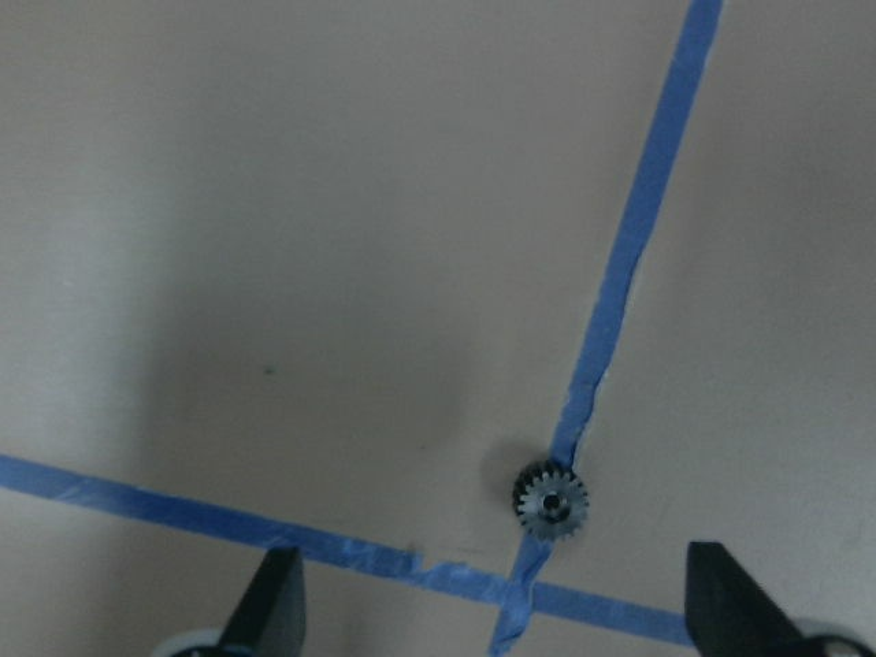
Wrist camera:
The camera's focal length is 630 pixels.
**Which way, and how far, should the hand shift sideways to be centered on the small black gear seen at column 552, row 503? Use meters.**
Right 0.020 m

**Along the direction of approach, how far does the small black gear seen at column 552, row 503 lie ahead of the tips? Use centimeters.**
3.0 cm

